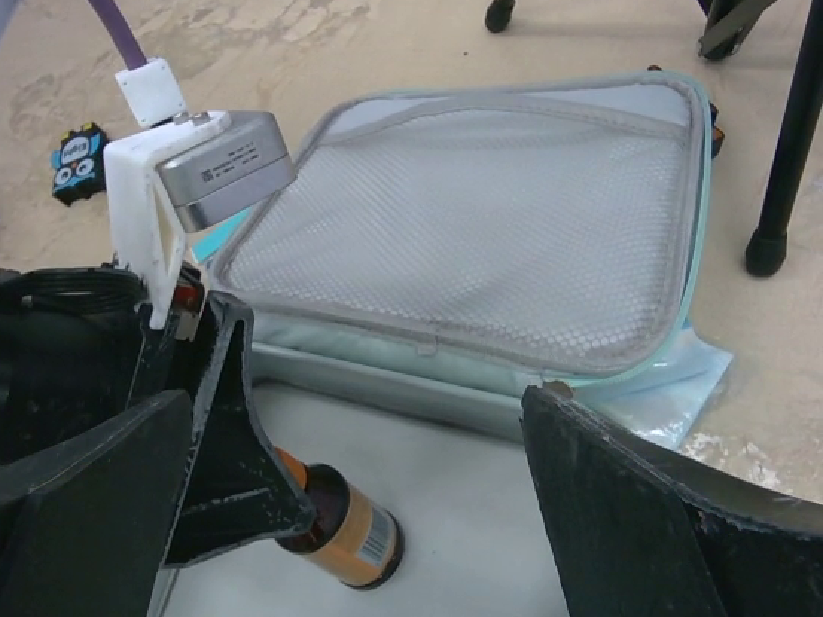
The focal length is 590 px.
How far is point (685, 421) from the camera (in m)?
0.30
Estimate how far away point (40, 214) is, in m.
0.53
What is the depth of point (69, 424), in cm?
17.9
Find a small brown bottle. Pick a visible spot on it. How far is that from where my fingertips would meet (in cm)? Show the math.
Where the fingertips would meet: pixel (353, 402), depth ≈ 14.9 cm
Small brown bottle: pixel (354, 538), depth ≈ 28.2 cm
Ahead = object depth - fingertip depth = 28.2 - 14.9 = 13.3 cm
Right of the fingertips ≈ 0.0 cm
Down from the fingertips ≈ 8.2 cm
Straight-line distance = sqrt(ahead^2 + right^2 + down^2) = sqrt(13.3^2 + 0.0^2 + 8.2^2) = 15.6 cm
